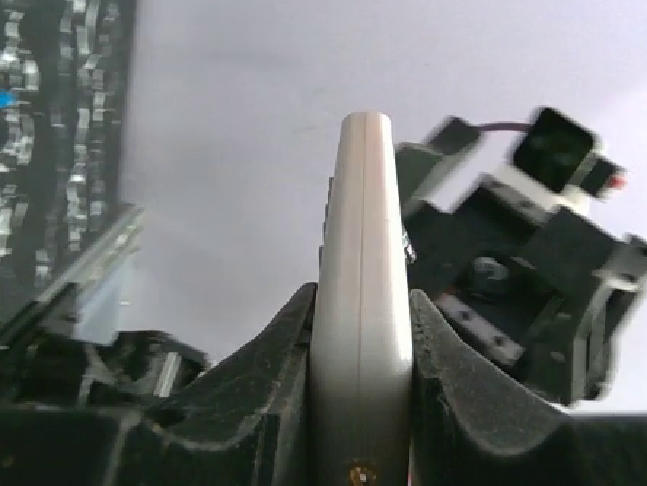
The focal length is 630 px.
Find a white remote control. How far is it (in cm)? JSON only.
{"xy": [363, 329], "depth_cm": 10.0}
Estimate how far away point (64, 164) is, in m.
0.539
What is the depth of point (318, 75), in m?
0.736
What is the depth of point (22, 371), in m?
0.517
